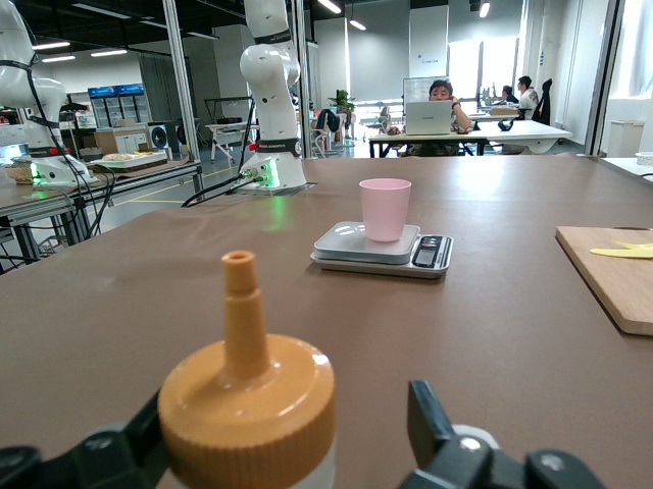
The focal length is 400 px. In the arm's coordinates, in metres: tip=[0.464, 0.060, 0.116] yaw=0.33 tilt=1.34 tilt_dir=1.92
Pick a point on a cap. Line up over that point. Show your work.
Cap: pixel (247, 409)
Spot straight below the gripper: below the image
Offset right in the image ≈ -0.010 m
Offset up in the image ≈ -0.046 m (measured in the arm's xy plane; from this camera angle, the point appears above the landing spot)
Image right, in the arm's axes = (cos(yaw), sin(yaw)) = (cos(0.33), sin(0.33)) = (0.946, 0.324)
Image up, in the arm's axes = (-sin(yaw), cos(yaw)) = (-0.324, 0.946)
Move = offset right × image right + offset up × image up = -0.010 × (0.946, 0.324) + (-0.046) × (-0.324, 0.946) = (0.005, -0.047) m
New position = tip + move = (0.464, 0.060) + (0.005, -0.047) = (0.469, 0.013) m
Length of the move = √(0.005² + (-0.047)²) = 0.047 m
Lined up before moving (within 0.02 m)? 0.047 ≥ 0.02, so no
